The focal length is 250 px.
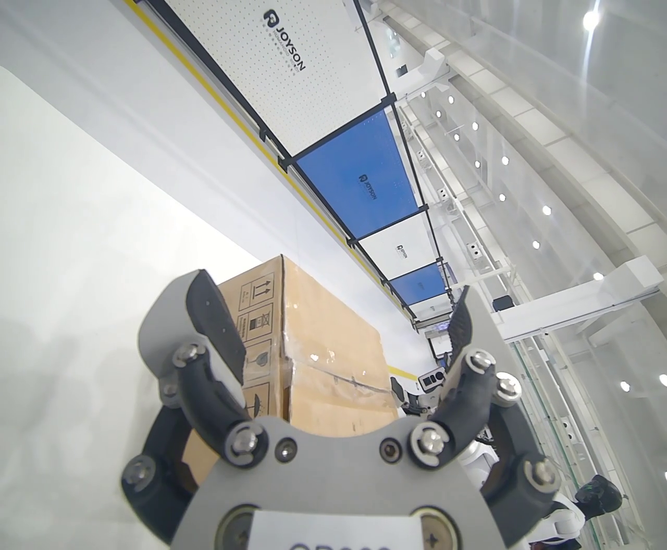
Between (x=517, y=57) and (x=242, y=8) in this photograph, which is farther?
(x=517, y=57)

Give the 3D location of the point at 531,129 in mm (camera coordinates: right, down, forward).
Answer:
(5100, -3890, 6330)

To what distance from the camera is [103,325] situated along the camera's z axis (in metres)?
0.24

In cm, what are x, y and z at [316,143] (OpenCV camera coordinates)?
(-22.2, -121.8, 228.2)

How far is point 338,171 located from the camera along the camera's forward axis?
101.19 inches

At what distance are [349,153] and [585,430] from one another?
956.1 centimetres

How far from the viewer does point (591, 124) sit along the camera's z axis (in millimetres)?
5523

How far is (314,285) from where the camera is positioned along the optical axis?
322 mm

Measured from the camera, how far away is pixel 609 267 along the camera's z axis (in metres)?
6.14

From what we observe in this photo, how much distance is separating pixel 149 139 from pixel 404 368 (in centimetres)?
403.3

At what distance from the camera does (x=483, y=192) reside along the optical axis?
7.82 m

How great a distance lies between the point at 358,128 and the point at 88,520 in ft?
8.44

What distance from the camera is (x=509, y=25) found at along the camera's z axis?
587.0cm

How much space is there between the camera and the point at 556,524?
115.9 cm

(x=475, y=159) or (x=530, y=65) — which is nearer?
(x=530, y=65)

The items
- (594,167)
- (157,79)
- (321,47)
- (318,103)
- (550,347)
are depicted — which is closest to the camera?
(157,79)

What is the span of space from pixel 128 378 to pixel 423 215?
341.3 cm

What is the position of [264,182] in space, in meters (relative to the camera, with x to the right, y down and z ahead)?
(-0.615, -0.755, 2.014)

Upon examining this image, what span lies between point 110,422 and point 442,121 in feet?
33.59

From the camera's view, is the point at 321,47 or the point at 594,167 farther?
the point at 594,167

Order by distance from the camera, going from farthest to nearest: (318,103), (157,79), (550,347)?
(550,347) → (318,103) → (157,79)

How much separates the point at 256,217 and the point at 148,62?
101.5cm

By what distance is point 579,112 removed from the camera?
221.84 inches
